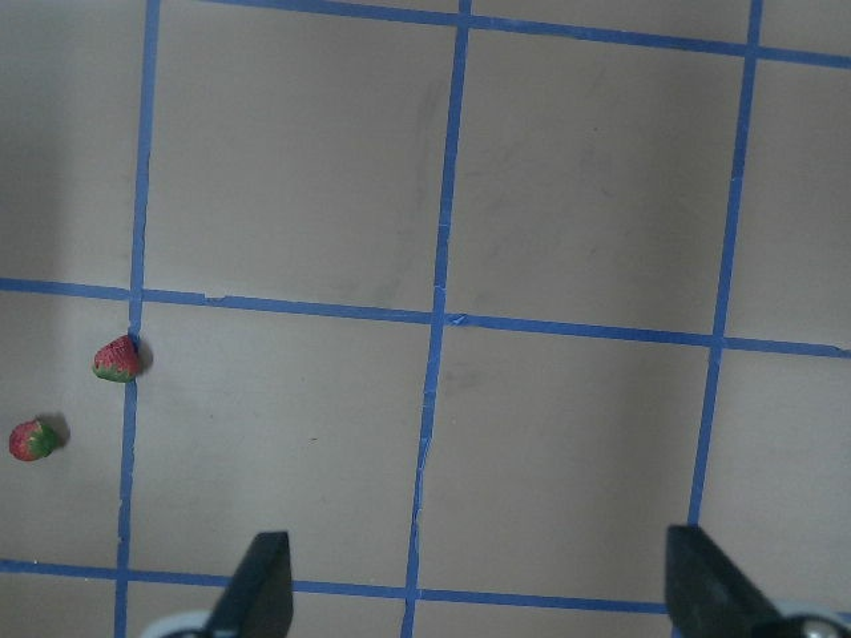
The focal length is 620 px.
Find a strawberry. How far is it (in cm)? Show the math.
Position in the image: (116, 362)
Edges: (106, 344), (125, 382)
Size in pixels = √((125 − 106)² + (382 − 344)²) = 42 px
Actual size ≈ 3.3 cm
Depth = focal length × actual size ÷ size in pixels = 620 × 3.3 ÷ 42 = 48.7 cm
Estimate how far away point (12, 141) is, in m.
0.480
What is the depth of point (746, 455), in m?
0.527
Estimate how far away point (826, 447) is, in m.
0.528
